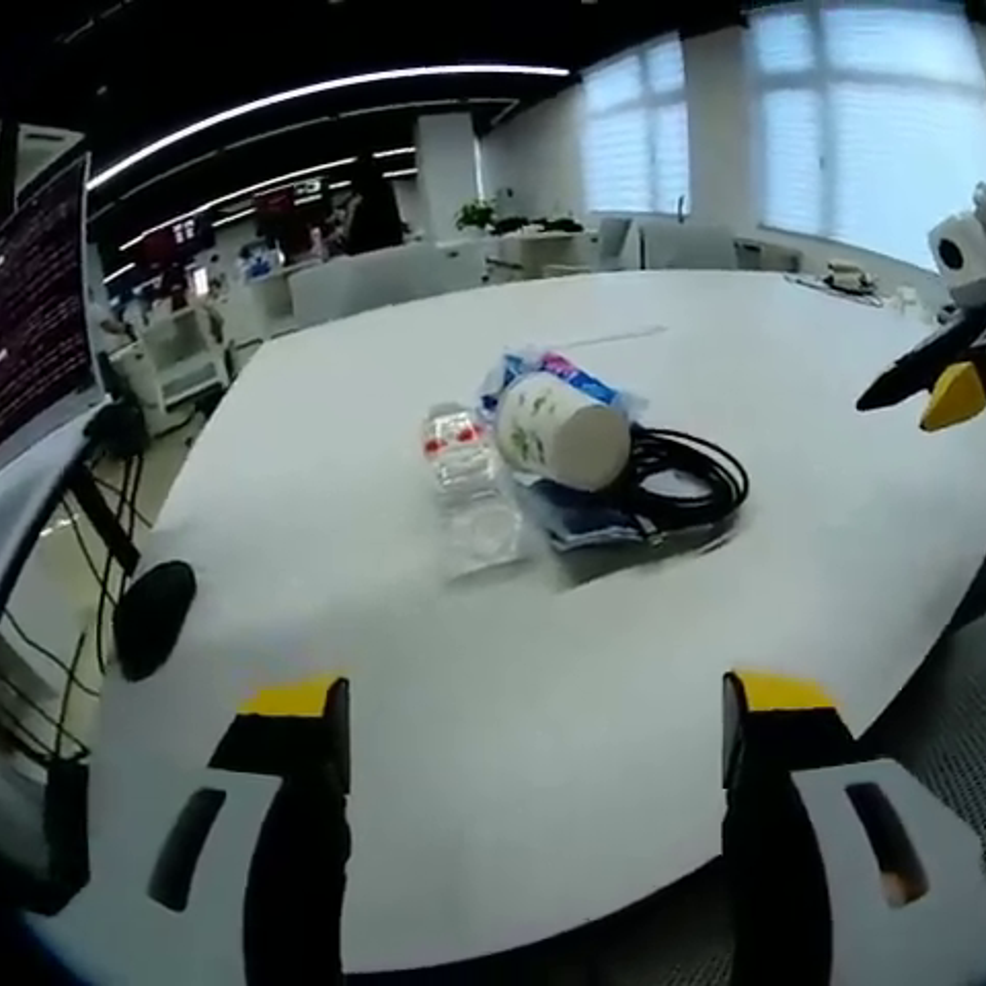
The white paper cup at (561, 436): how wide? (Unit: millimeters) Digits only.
54

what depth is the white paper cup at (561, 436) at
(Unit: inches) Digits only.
9.6

